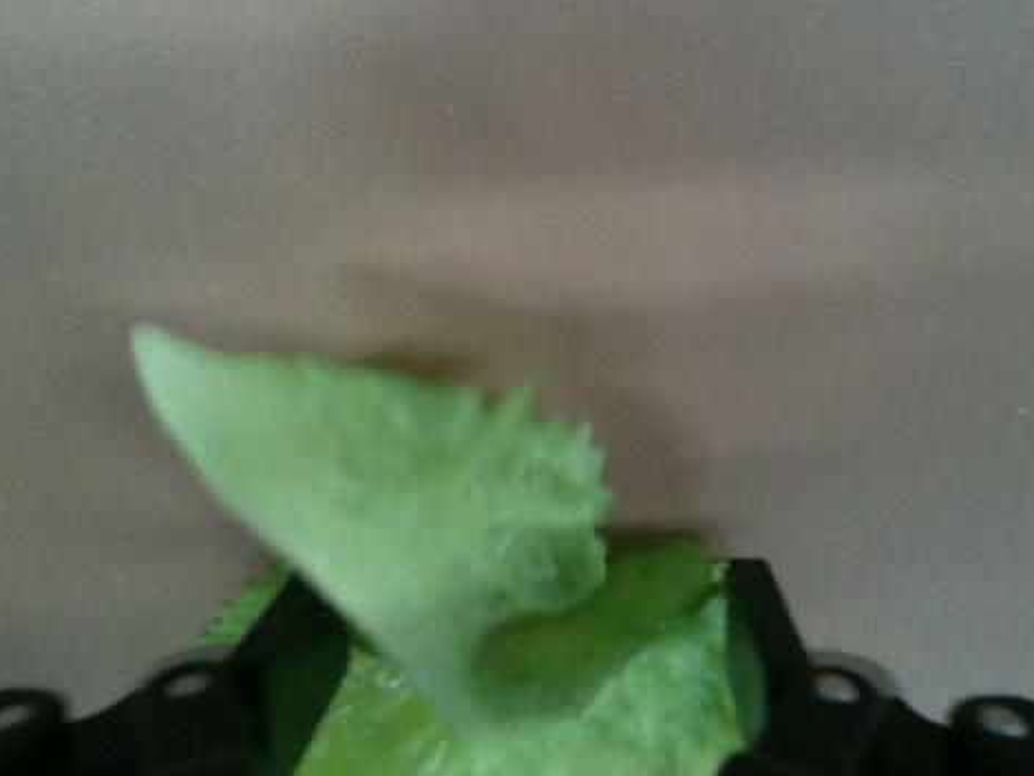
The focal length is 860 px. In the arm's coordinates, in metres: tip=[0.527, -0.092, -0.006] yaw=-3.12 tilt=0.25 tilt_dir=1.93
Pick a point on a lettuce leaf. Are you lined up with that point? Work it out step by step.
Lettuce leaf: at (529, 673)
Going straight down, the gripper lands at: (543, 596)
Gap right in the image ≈ -0.003 m
Gap up in the image ≈ 0.013 m, after correcting for the viewing angle (in raw pixels, the point is below the landing spot)
Image right, in the arm's axes = (cos(yaw), sin(yaw)) = (cos(-3.12), sin(-3.12)) = (-1.000, -0.022)
Image up, in the arm's axes = (-sin(yaw), cos(yaw)) = (0.022, -1.000)
Move = gap right × image right + gap up × image up = -0.003 × (-1.000, -0.022) + 0.013 × (0.022, -1.000) = (0.003, -0.013) m
New position = tip + move = (0.527, -0.092) + (0.003, -0.013) = (0.530, -0.105) m
Distance to move = √(0.003² + (-0.013)²) = 0.013 m
Lined up (within 0.02 m)? 0.013 < 0.02, so yes
